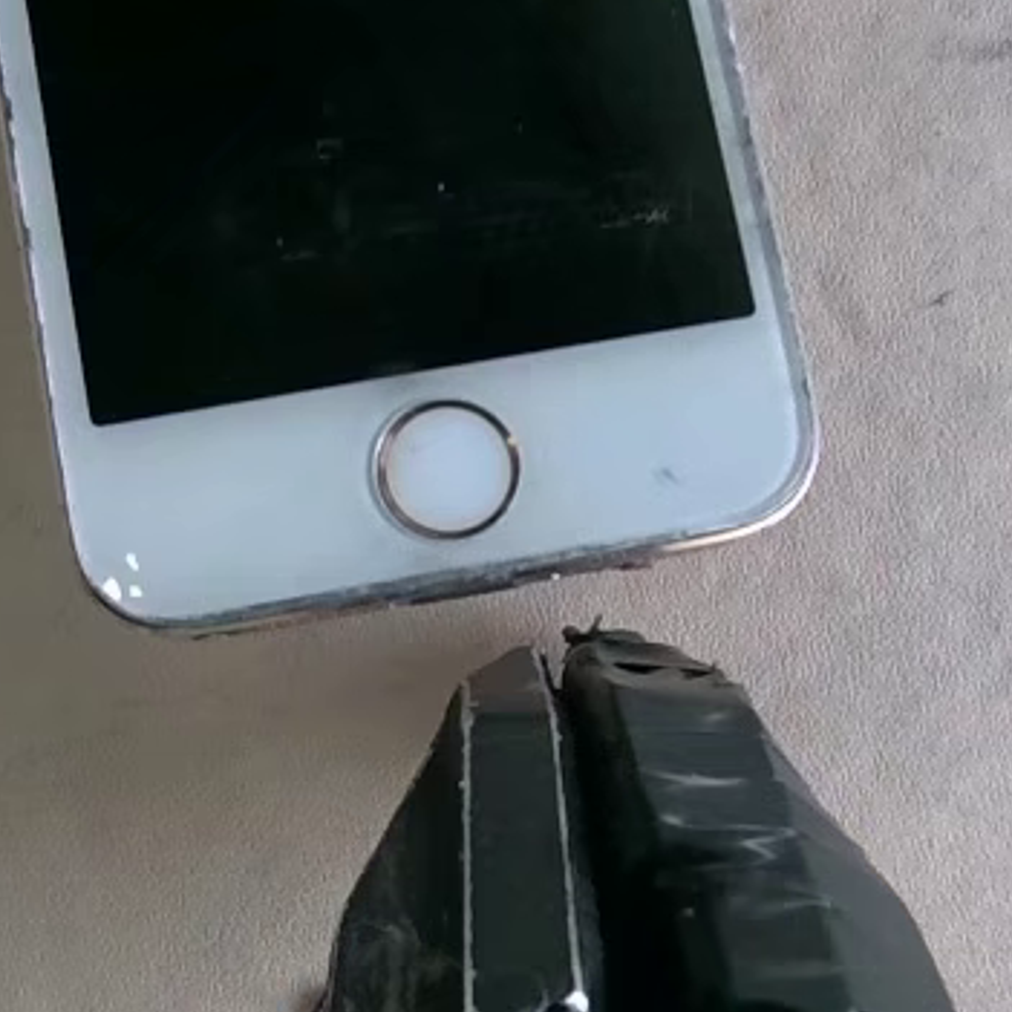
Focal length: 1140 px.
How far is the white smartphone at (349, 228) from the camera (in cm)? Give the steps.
Physical span ~ 5.6 cm
Edges: (32, 279), (753, 165)
Span in the image = sqrt((753 - 32)**2 + (279 - 165)**2) = 730 px
Depth = focal length * physical span / span in the image = 1140 * 5.6 / 730 = 8.7 cm
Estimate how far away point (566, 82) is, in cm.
8.8
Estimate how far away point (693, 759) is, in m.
0.076
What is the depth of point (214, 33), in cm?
8.6
